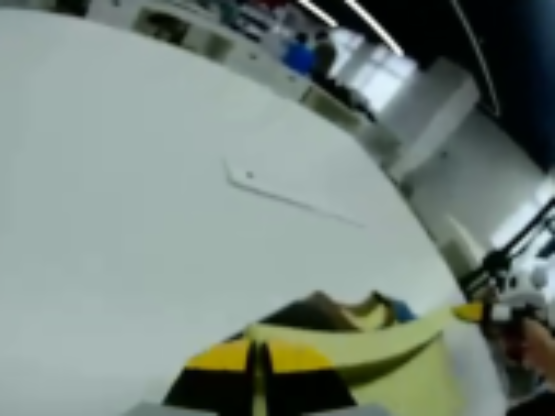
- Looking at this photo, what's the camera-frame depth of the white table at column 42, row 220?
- Estimated at 0.13 metres.
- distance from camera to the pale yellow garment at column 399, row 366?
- Somewhere near 0.22 metres.
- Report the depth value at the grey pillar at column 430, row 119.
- About 3.51 metres.
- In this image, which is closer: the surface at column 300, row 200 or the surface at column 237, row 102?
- The surface at column 300, row 200 is nearer.
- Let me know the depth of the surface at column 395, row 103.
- Looks like 4.09 metres.
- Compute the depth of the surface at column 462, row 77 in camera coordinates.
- It's about 3.15 metres away.
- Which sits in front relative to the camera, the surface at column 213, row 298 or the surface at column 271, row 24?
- The closer one is the surface at column 213, row 298.
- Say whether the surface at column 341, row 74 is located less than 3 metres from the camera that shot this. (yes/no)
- No.
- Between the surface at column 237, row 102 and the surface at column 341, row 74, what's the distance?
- 5.52 metres or so.
